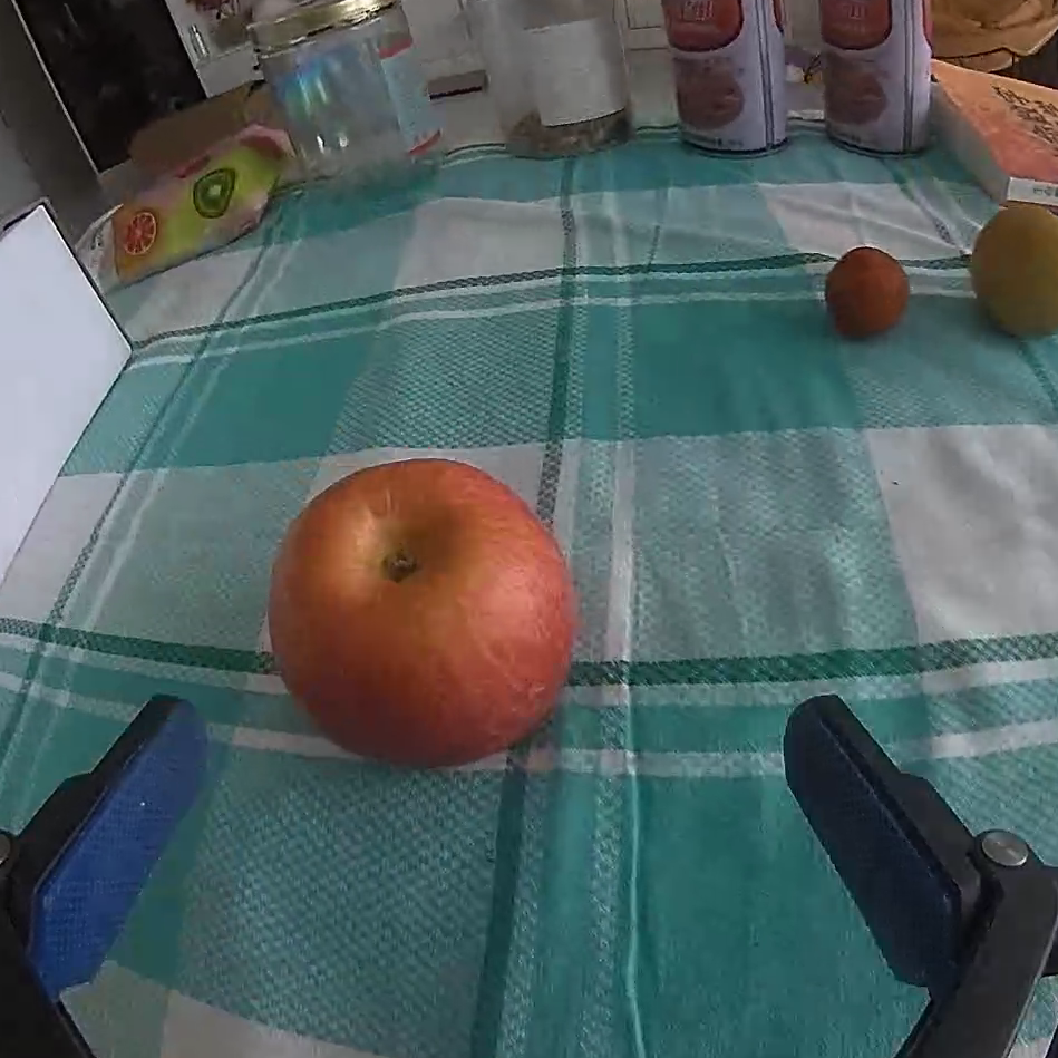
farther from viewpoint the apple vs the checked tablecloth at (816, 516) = The checked tablecloth
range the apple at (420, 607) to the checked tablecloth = 11.2 cm
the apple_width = 6.2 cm
